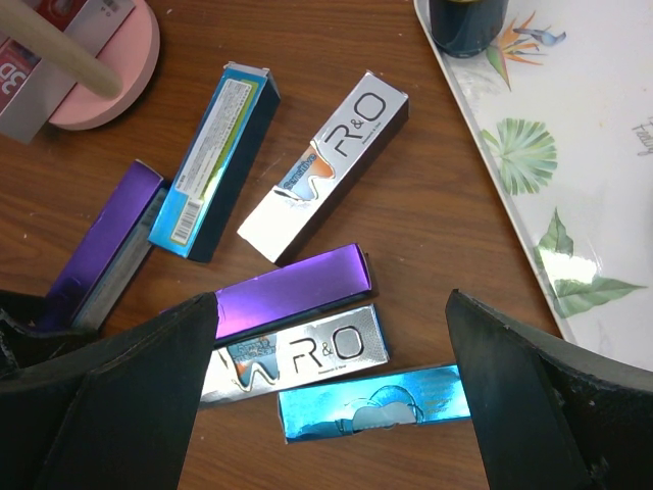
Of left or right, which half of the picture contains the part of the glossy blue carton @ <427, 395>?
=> right
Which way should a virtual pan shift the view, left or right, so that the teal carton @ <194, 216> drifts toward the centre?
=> left
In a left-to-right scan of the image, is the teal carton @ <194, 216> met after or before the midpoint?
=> before
